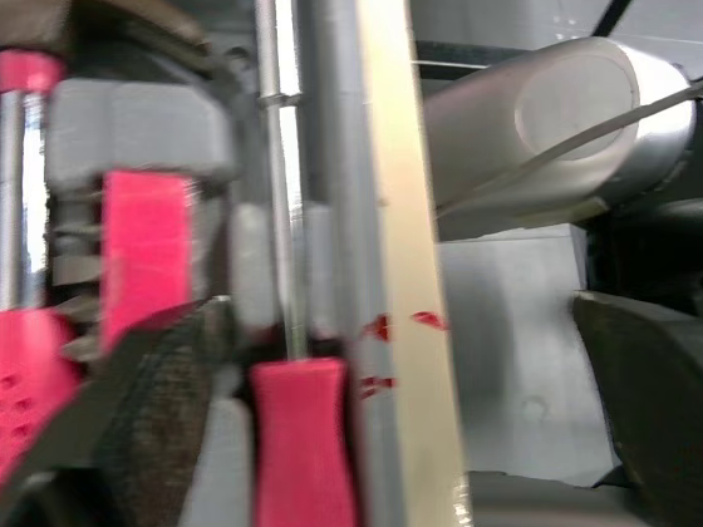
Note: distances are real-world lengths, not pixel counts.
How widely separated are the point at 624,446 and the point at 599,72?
0.20 m

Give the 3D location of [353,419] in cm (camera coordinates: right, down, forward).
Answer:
(0.1, 3.3, 10.5)

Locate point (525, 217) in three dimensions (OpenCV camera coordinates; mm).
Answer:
(97, -25, 271)

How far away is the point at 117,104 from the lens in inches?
4.02

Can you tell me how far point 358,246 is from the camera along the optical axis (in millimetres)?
110

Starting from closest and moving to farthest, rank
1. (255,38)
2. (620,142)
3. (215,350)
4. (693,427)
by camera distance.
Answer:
(693,427) → (215,350) → (255,38) → (620,142)

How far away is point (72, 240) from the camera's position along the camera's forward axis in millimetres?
100

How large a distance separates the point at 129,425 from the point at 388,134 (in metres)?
0.09

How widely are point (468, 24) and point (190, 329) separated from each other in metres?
0.97

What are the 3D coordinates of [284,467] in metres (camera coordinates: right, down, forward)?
(-0.013, 0.041, 0.098)

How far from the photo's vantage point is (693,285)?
20.9cm

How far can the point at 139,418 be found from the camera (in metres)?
0.06

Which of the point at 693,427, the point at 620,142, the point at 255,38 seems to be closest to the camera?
the point at 693,427

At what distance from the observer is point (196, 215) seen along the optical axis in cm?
10.6

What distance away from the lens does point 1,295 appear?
0.09 m

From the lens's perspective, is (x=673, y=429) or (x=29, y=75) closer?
(x=673, y=429)

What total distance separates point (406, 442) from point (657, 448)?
0.167 feet

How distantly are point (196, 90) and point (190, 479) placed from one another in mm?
78

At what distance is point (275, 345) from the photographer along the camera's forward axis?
0.11 meters

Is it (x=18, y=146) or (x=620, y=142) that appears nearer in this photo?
(x=18, y=146)

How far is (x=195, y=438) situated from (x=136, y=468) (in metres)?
0.02

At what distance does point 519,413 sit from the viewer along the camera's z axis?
0.87m

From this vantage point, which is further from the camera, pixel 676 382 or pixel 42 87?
pixel 42 87
